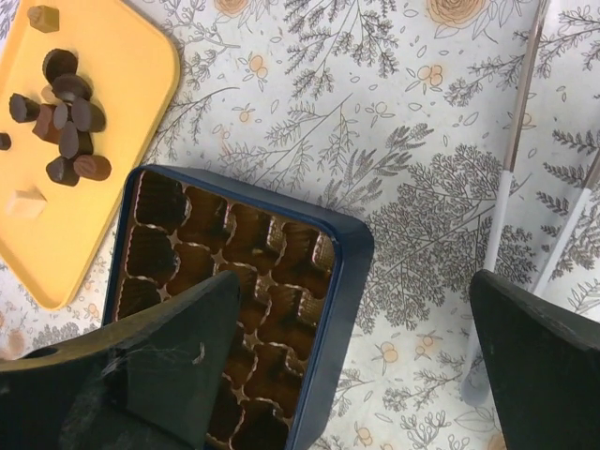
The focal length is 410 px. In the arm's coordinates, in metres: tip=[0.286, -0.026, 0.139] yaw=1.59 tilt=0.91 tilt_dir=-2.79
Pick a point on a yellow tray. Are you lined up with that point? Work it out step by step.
Yellow tray: at (133, 83)
Where the gripper would land if it went straight down: (433, 250)
Offset right in the image ≈ -0.273 m
Offset up in the image ≈ 0.145 m
Image right, in the arm's axes = (cos(yaw), sin(yaw)) = (cos(1.59), sin(1.59)) = (-0.019, 1.000)
Image up, in the arm's axes = (-sin(yaw), cos(yaw)) = (-1.000, -0.019)
Move = offset right * image right + offset up * image up = -0.273 * (-0.019, 1.000) + 0.145 * (-1.000, -0.019) = (-0.140, -0.276) m
Goal = tip + move = (0.286, -0.026) + (-0.140, -0.276) = (0.146, -0.302) m
Length of the move = sqrt((-0.140)^2 + (-0.276)^2) = 0.309 m
Lined up (within 0.02 m)? 0.309 >= 0.02, so no
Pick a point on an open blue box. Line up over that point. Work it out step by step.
Open blue box: at (336, 319)
Where the gripper would land if it went straight down: (433, 250)
Offset right in the image ≈ -0.054 m
Offset up in the image ≈ -0.042 m
Image right, in the arm's axes = (cos(yaw), sin(yaw)) = (cos(1.59), sin(1.59)) = (-0.019, 1.000)
Image up, in the arm's axes = (-sin(yaw), cos(yaw)) = (-1.000, -0.019)
Move = offset right * image right + offset up * image up = -0.054 * (-0.019, 1.000) + (-0.042) * (-1.000, -0.019) = (0.043, -0.053) m
Goal = tip + move = (0.286, -0.026) + (0.043, -0.053) = (0.329, -0.079) m
Length of the move = sqrt(0.043^2 + (-0.053)^2) = 0.068 m
Lined up already (within 0.02 m)? 0.068 >= 0.02, so no
